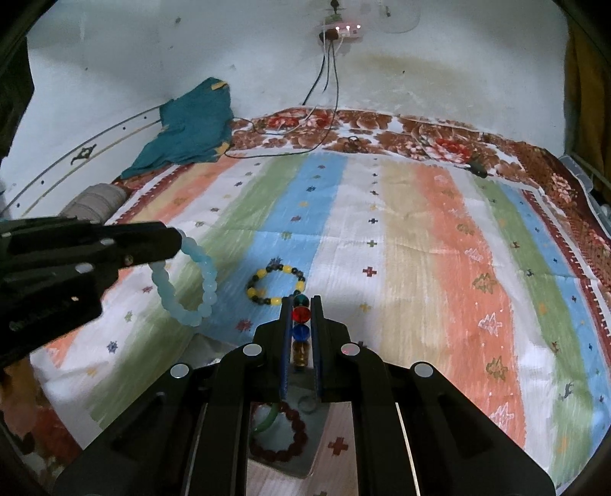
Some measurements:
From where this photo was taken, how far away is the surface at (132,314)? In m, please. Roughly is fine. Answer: Around 0.28 m
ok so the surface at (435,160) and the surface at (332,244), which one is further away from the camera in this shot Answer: The surface at (435,160)
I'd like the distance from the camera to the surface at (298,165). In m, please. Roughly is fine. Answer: Around 0.61 m
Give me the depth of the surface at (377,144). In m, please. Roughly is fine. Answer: Around 0.70 m
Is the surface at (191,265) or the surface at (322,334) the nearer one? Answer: The surface at (322,334)
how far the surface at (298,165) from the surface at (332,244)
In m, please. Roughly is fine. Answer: Around 0.34 m
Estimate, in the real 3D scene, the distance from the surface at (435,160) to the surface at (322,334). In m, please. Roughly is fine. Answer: Around 0.73 m
